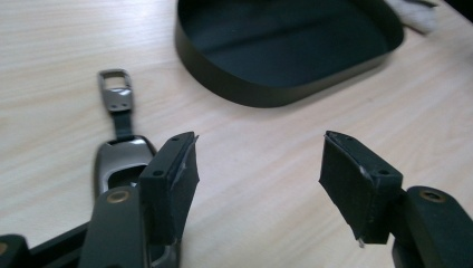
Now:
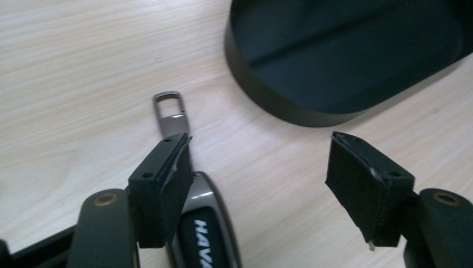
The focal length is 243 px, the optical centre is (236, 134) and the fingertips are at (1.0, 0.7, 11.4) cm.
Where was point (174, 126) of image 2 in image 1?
[119, 101]
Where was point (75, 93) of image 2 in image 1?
[13, 66]
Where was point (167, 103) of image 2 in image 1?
[113, 80]
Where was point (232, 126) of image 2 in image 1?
[178, 103]
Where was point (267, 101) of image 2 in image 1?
[217, 83]
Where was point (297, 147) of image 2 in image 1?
[242, 124]
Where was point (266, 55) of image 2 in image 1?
[214, 47]
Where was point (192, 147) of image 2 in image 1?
[137, 120]
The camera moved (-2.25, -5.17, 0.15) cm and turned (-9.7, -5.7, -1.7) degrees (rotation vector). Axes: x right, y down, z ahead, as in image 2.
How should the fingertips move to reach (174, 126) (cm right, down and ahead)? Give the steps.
Same point in image 1: (119, 101)
Lens distortion: small
Without the rotation = (119, 101) rotated by (9.7, 5.7, 1.7) degrees = (145, 57)
Shift in y = 57 - 126 = -69 px
Pixels from centre = 57 - 134 = -77 px
Depth = (focal length × move down - pixels from centre × move ahead) / shift = (243 × (-5.17) - (-77) × 0.15) / (-69) = (-1256.31 - (-11.55)) / (-69) = -1244.76 / (-69) = 18.0 cm
Right of the camera = (x - centre x) × depth / focal length = (174 - 236) × 18.0 / 243 = -4.6 cm
Down from the camera = (y - centre y) × depth / focal length = (126 - 134) × 18.0 / 243 = -0.6 cm
From the fingertips = (right, down, depth) - fingertips = (-4.6, -0.6, 18.0) - (1.0, 0.7, 11.4) = (-5.6, -1.3, 6.6) cm
Would the fingertips close on that exact spot? no
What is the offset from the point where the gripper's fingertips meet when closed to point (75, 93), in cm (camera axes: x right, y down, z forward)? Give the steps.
Same point in image 1: (13, 66)
Lens distortion: small
Without the rotation = (13, 66) rotated by (9.7, 5.7, 1.7) degrees = (44, 21)
Shift in y = 21 - 93 = -72 px
Pixels from centre = 21 - 134 = -113 px
Depth = (focal length × move down - pixels from centre × move ahead) / shift = (243 × (-5.17) - (-113) × 0.15) / (-72) = (-1256.31 - (-16.95)) / (-72) = -1239.36 / (-72) = 17.2 cm
Right of the camera = (x - centre x) × depth / focal length = (75 - 236) × 17.2 / 243 = -11.4 cm
Down from the camera = (y - centre y) × depth / focal length = (93 - 134) × 17.2 / 243 = -2.9 cm
From the fingertips = (right, down, depth) - fingertips = (-11.4, -2.9, 17.2) - (1.0, 0.7, 11.4) = (-12.4, -3.6, 5.8) cm
Would the fingertips close on that exact spot? no
